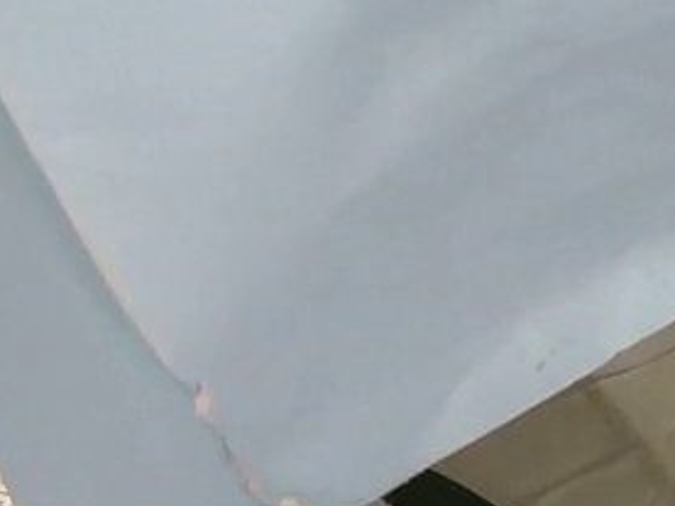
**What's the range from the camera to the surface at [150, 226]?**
5.9 inches

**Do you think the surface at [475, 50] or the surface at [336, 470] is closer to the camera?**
The surface at [336, 470]

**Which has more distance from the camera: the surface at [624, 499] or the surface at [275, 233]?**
The surface at [624, 499]

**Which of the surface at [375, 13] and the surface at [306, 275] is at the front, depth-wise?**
The surface at [306, 275]

